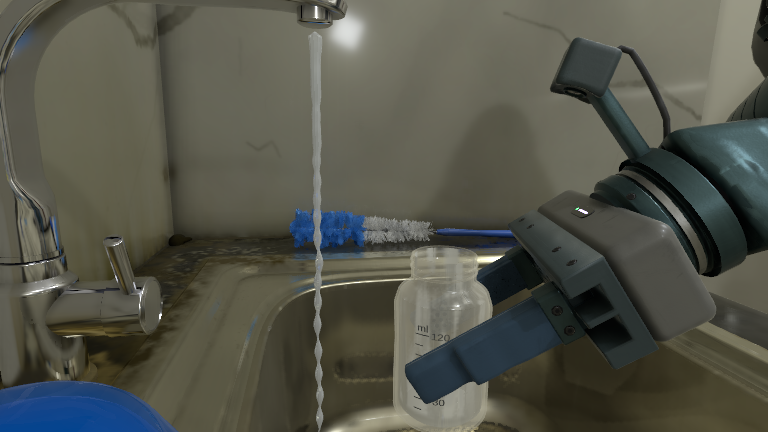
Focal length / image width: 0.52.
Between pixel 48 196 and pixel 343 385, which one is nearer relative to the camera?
pixel 48 196

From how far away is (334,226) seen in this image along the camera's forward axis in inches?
22.37

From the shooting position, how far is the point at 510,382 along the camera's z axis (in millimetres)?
519

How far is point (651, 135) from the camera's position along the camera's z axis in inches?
28.47

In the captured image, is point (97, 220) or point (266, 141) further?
point (266, 141)

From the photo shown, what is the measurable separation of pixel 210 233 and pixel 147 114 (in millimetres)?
188

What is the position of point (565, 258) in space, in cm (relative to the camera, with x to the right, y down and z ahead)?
(8.0, 1.9, 17.9)

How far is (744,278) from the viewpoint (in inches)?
32.94

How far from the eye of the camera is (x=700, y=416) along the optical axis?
1.034ft

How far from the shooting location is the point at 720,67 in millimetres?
733

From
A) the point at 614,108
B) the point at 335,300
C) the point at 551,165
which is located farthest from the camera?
the point at 551,165

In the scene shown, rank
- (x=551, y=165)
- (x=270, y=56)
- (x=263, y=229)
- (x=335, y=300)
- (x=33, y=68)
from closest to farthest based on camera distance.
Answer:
(x=33, y=68)
(x=335, y=300)
(x=270, y=56)
(x=263, y=229)
(x=551, y=165)

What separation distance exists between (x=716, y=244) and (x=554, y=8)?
1.956 feet

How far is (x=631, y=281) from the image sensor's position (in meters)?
0.16

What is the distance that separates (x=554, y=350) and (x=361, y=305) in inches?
9.20

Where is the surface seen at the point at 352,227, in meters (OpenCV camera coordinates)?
(-0.046, 0.017, 0.590)

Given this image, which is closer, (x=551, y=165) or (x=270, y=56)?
(x=270, y=56)

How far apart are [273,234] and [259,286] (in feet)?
0.63

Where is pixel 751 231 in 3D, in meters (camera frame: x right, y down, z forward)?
(0.160, 0.007, 0.177)

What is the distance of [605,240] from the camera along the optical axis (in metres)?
0.17

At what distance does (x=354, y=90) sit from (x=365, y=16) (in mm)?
106

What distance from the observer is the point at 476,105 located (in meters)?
0.65

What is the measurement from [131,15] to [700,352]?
2.165 ft
